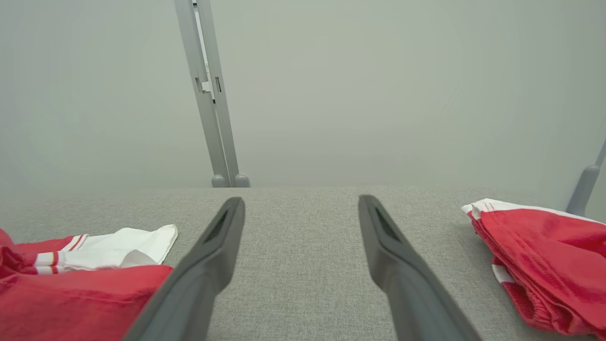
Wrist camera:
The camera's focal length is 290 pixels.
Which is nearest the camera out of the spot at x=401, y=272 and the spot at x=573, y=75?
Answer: The spot at x=401, y=272.
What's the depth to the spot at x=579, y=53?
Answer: 0.640 m.
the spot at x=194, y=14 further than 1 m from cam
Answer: No.
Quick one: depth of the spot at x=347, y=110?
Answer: 0.719 m.
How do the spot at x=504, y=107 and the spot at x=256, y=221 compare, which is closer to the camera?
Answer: The spot at x=256, y=221.
